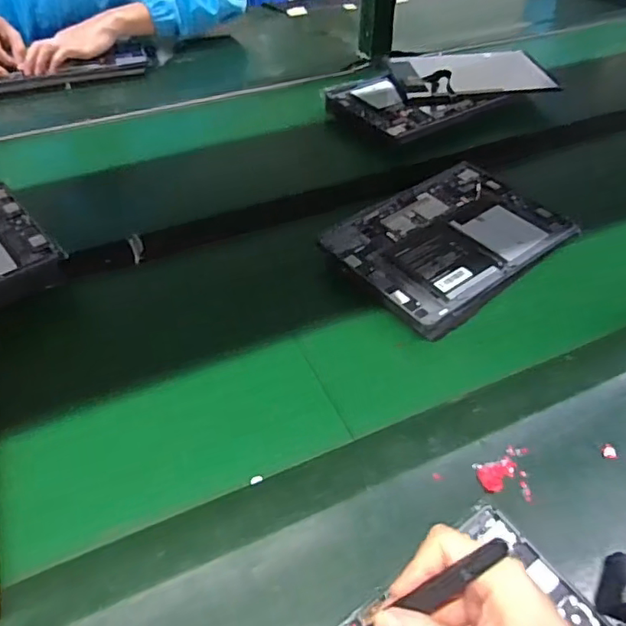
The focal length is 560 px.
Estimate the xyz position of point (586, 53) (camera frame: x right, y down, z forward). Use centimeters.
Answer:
(77.1, -73.2, 156.8)

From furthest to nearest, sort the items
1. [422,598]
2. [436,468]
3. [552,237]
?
1. [552,237]
2. [436,468]
3. [422,598]

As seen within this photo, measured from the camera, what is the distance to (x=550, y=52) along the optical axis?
1644 millimetres

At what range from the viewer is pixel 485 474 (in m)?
0.436

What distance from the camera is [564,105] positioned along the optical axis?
1.737 metres

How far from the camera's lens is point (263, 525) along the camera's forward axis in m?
0.407

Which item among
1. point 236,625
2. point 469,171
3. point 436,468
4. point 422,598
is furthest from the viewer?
point 469,171

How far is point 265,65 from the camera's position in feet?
3.850

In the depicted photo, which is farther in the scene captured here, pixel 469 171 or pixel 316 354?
pixel 469 171

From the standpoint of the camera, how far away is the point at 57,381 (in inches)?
19.76

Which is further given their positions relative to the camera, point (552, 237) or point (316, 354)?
point (552, 237)

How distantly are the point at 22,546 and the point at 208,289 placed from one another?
0.908ft

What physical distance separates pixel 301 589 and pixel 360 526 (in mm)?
59

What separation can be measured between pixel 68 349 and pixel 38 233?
134mm

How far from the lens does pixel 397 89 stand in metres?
0.864

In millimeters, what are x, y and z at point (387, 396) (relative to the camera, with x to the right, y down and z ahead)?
(66, 73, 492)

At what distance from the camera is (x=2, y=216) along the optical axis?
583 millimetres

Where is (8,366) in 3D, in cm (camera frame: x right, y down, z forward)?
(-27.1, 4.8, 49.5)

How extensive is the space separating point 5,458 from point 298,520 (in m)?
0.238

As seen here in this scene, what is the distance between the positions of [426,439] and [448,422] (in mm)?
27

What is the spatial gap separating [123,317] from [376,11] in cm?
68.5

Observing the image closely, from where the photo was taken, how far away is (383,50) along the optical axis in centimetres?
95.5
